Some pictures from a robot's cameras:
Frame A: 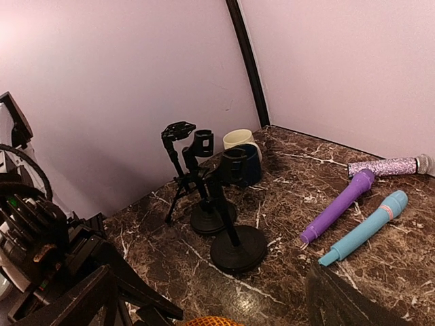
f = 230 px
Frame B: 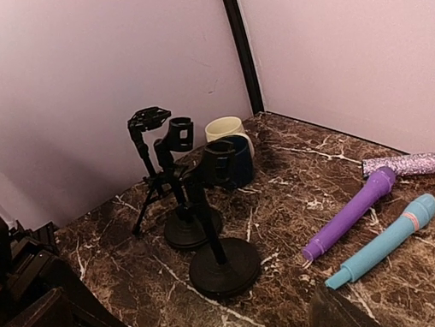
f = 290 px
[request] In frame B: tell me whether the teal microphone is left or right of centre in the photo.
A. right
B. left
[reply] A.
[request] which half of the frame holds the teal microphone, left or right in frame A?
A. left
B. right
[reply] B.
